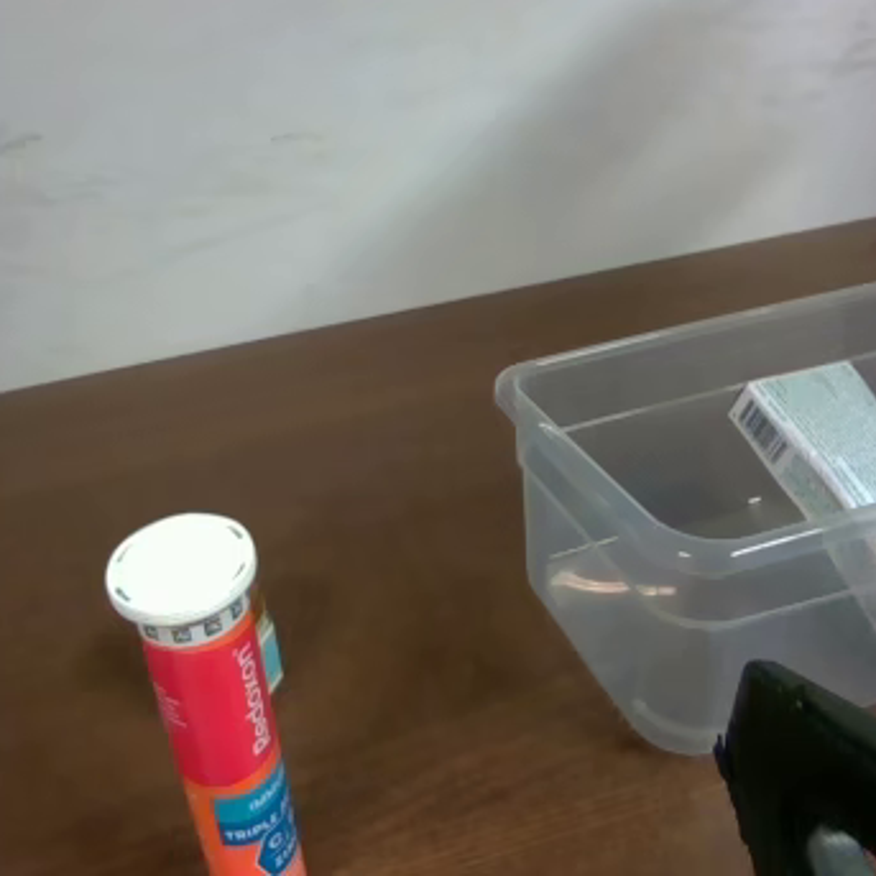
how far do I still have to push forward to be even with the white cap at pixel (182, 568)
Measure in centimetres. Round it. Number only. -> 8
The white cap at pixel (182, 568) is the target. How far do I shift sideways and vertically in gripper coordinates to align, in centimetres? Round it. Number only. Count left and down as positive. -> +3, +4
